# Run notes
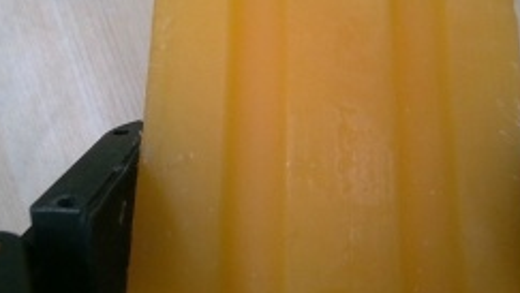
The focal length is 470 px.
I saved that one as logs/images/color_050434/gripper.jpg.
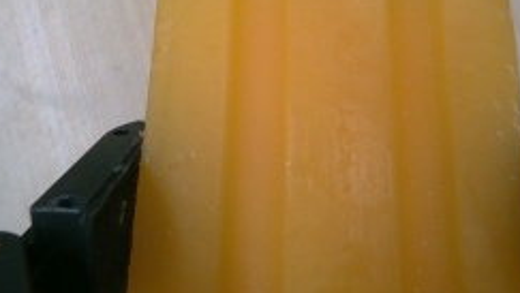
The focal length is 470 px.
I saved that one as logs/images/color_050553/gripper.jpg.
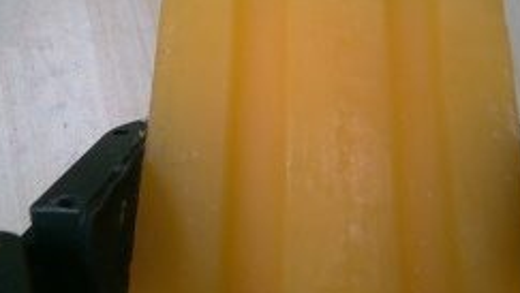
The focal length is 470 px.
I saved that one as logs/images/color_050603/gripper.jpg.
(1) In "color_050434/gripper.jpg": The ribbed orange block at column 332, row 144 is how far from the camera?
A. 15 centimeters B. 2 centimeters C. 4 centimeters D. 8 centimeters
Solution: D. 8 centimeters
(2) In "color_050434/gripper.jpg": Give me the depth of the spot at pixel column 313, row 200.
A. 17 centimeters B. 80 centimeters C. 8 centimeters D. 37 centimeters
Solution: C. 8 centimeters
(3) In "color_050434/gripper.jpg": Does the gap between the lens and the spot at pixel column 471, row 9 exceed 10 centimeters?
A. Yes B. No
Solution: B. No
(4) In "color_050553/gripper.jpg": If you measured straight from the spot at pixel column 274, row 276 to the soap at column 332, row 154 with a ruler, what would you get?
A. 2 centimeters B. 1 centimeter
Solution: A. 2 centimeters
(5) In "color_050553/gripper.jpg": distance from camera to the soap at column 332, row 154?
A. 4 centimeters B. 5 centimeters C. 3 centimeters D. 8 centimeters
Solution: D. 8 centimeters
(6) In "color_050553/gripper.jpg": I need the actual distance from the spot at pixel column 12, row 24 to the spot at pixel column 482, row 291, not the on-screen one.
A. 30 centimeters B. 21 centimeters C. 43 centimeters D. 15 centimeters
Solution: B. 21 centimeters
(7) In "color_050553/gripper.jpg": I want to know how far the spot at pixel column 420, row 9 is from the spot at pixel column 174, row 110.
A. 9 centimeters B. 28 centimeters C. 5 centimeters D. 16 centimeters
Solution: C. 5 centimeters
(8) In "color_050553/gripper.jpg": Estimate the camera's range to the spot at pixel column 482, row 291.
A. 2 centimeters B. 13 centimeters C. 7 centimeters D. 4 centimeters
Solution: C. 7 centimeters
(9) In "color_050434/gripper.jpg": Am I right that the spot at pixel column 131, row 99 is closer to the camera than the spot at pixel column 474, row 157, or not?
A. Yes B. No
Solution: B. No
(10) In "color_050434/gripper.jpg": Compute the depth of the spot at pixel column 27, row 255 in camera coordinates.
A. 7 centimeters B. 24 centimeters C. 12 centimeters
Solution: A. 7 centimeters
